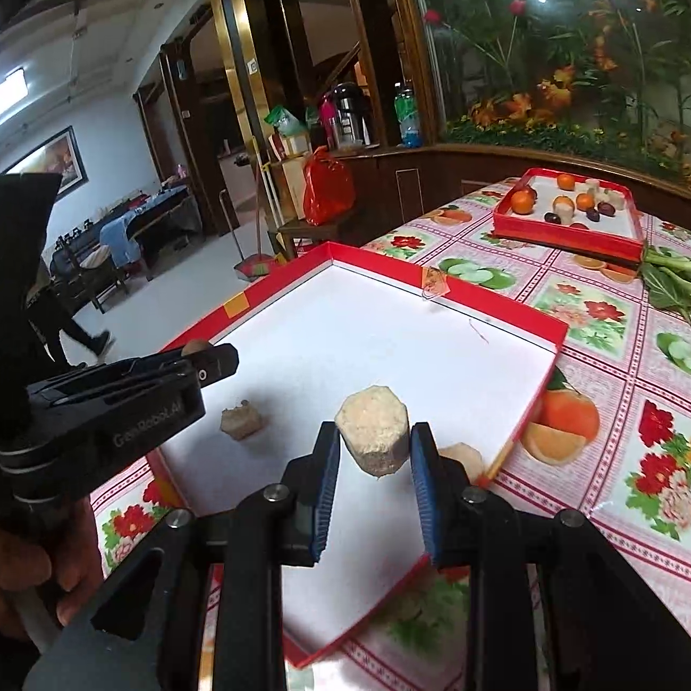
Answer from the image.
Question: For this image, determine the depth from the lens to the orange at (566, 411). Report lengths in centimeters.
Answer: Its depth is about 18.7 cm.

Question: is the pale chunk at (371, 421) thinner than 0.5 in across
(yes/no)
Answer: no

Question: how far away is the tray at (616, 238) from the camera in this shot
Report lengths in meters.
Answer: 0.279 m or so.

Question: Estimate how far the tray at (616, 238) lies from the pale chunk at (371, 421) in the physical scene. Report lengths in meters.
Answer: Around 0.358 m.

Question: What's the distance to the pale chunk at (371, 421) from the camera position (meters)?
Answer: I'd say 0.111 m.

